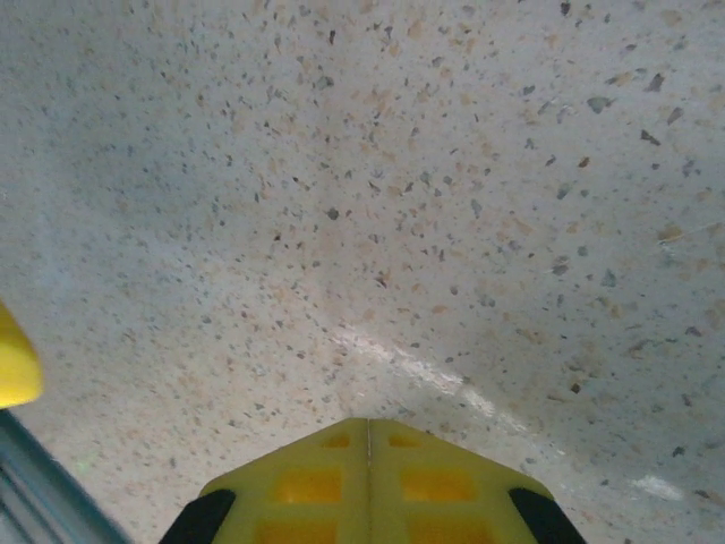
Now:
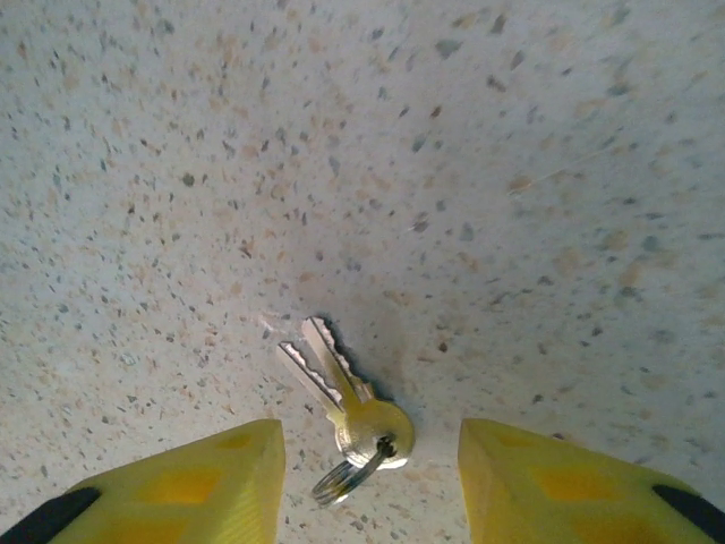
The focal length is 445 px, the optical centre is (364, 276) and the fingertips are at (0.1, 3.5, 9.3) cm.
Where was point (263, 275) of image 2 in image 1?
[396, 305]
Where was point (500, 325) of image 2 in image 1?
[639, 372]
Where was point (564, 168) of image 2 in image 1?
[721, 221]
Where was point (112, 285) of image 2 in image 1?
[253, 302]
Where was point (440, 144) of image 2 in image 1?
[586, 193]
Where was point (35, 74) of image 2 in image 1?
[208, 119]
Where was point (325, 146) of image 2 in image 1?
[468, 190]
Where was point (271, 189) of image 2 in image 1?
[411, 226]
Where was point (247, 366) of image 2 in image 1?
[372, 388]
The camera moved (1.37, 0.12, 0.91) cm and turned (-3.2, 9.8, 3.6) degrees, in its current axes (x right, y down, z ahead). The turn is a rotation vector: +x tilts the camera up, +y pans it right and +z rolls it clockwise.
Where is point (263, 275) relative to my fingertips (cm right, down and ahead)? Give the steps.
Same point in image 1: (396, 305)
Lens distortion: small
With the camera's turn undone = (396, 305) rotated by (3.2, -9.8, -3.6) degrees = (321, 280)
Parallax in x = 321 - 263 = 58 px
Pixels from centre = 321 - 364 = -43 px
Depth = (focal length * move right - pixels from centre * move ahead) / parallax = (445 * 1.37 - (-43) * 0.91) / 58 = (609.65 - (-39.13)) / 58 = 648.78 / 58 = 11.2 cm
Right of the camera = (x - centre x) * depth / focal length = (263 - 364) * 11.2 / 445 = -2.5 cm
Down from the camera = (y - centre y) * depth / focal length = (275 - 276) * 11.2 / 445 = 0.0 cm
Offset = (right, down, depth) - fingertips = (-2.5, 0.0, 11.2) - (0.1, 3.5, 9.3) = (-2.6, -3.5, 1.9) cm
Would the fingertips close on that exact spot? no
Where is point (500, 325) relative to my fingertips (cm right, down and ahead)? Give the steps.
Same point in image 1: (639, 372)
Lens distortion: small
With the camera's turn undone = (639, 372) rotated by (3.2, -9.8, -3.6) degrees = (545, 326)
Parallax in x = 545 - 500 = 45 px
Pixels from centre = 545 - 364 = 181 px
Depth = (focal length * move right - pixels from centre * move ahead) / parallax = (445 * 1.37 - 181 * 0.91) / 45 = (609.65 - 164.71) / 45 = 444.94 / 45 = 9.9 cm
Right of the camera = (x - centre x) * depth / focal length = (500 - 364) * 9.9 / 445 = 3.0 cm
Down from the camera = (y - centre y) * depth / focal length = (325 - 276) * 9.9 / 445 = 1.1 cm
Offset = (right, down, depth) - fingertips = (3.0, 1.1, 9.9) - (0.1, 3.5, 9.3) = (2.9, -2.4, 0.6) cm
Would the fingertips close on that exact spot? no
